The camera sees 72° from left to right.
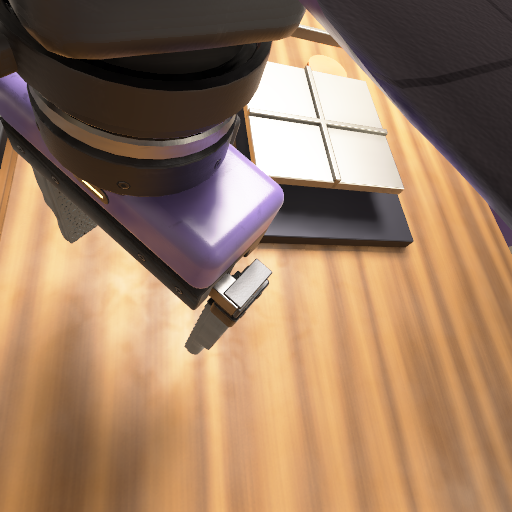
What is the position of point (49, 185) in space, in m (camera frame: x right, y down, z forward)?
(-0.116, -0.040, 0.199)

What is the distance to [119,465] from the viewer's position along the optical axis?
0.27 metres

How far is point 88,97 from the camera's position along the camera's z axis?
7.6 centimetres

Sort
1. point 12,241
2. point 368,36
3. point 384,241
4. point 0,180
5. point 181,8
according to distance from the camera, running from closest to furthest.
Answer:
1. point 368,36
2. point 181,8
3. point 12,241
4. point 384,241
5. point 0,180

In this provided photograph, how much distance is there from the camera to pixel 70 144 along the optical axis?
9.7 cm

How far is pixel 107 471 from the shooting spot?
0.27 meters

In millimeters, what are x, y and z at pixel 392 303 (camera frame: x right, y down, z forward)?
(160, 56, 414)

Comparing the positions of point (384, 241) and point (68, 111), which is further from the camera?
point (384, 241)

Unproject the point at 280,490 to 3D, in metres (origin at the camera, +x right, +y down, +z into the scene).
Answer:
(0.021, 0.197, 0.295)

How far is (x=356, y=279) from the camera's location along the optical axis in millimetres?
414

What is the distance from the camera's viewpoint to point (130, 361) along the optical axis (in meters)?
0.30

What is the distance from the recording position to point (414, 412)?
36.1cm

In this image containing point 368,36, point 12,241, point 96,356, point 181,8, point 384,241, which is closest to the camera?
point 368,36

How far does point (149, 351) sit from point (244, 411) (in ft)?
0.33

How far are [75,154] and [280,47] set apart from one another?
0.58m

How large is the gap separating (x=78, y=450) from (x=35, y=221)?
20.6 cm

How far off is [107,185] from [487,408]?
1.489 ft

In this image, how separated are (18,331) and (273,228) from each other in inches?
10.01

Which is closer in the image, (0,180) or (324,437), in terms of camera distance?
(324,437)

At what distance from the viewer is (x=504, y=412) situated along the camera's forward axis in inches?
15.48

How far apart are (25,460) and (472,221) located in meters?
0.59

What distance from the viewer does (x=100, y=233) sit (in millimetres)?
348

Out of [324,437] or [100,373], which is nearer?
[100,373]
